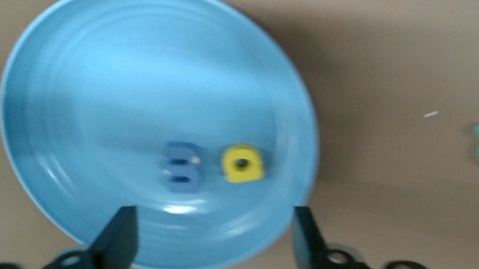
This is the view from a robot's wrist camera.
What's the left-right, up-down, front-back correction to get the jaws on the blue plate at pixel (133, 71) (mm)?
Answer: 55 to the left; 70 up; 58 forward
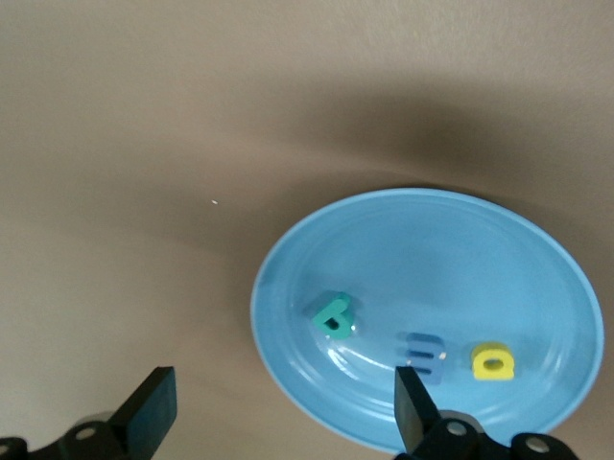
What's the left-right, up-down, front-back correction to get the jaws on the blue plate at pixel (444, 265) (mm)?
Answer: 88 to the right; 39 up; 54 forward
